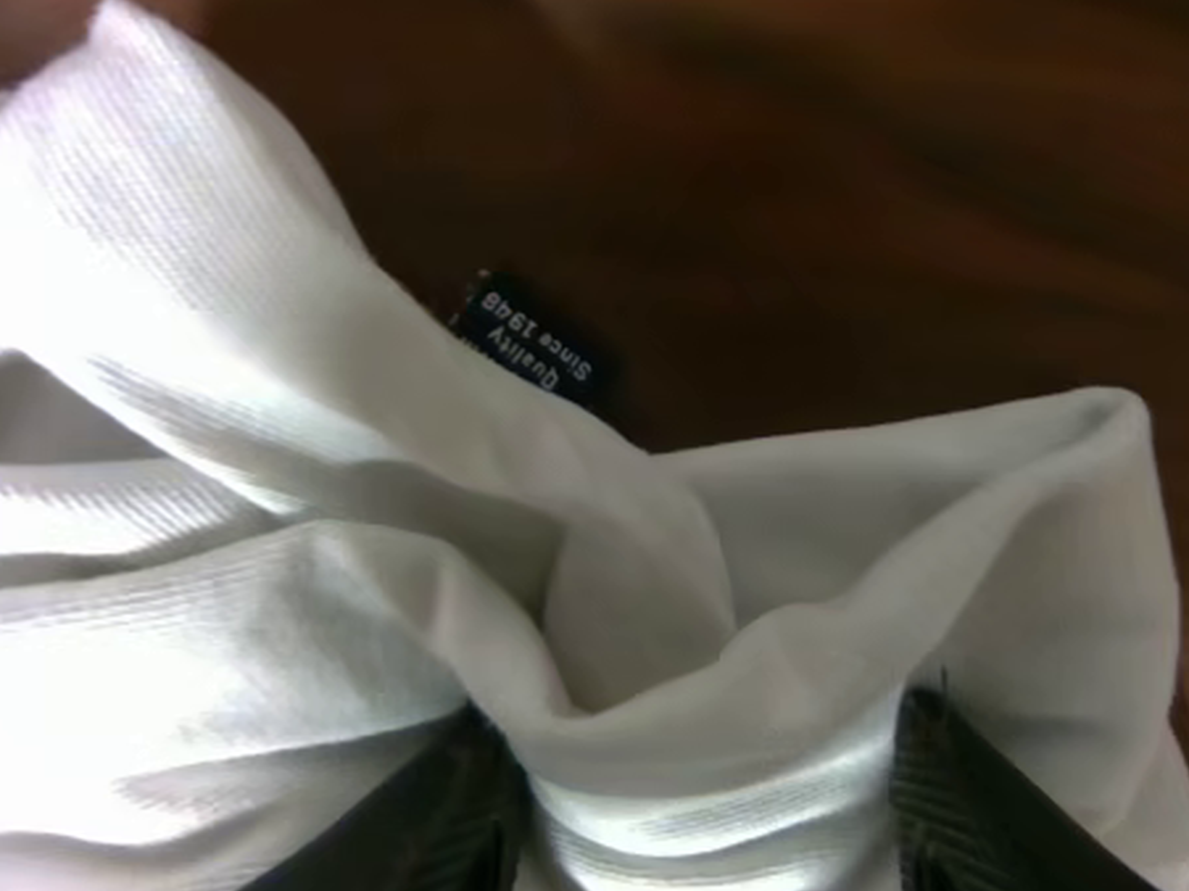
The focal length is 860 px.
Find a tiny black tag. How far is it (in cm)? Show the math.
Pixel: (512, 330)
Opposite edges: (470, 295), (606, 386)
Size in pixels = sqrt((606 - 470)^2 + (386 - 295)^2) = 164 px
Physical size: about 1.6 cm
Distance from the camera = focal length * physical size / size in pixels = 860 * 1.6 / 164 = 8.4 cm
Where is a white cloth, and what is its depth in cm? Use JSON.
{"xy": [259, 533], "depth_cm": 9.0}
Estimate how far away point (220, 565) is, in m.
0.089
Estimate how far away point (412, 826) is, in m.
0.065
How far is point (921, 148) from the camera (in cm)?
8.1
